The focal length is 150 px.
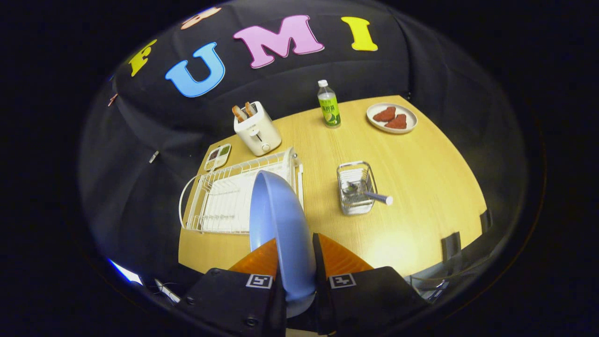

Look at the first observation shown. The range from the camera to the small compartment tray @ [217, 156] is 643 mm.
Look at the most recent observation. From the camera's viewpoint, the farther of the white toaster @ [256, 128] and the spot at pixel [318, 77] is the spot at pixel [318, 77].
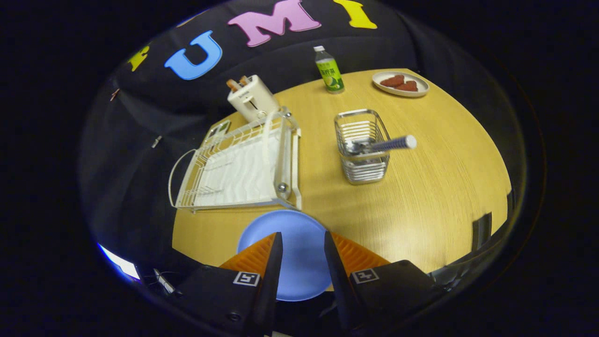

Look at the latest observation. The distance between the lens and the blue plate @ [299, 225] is 239 mm.
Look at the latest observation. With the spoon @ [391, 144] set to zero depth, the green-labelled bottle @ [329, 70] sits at 213 mm.
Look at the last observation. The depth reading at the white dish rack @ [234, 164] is 402 mm.
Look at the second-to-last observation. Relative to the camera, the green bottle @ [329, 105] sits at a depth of 440 mm.
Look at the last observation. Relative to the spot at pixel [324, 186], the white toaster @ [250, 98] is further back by 97 mm.
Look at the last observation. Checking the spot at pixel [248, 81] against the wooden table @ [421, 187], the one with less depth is the wooden table @ [421, 187].
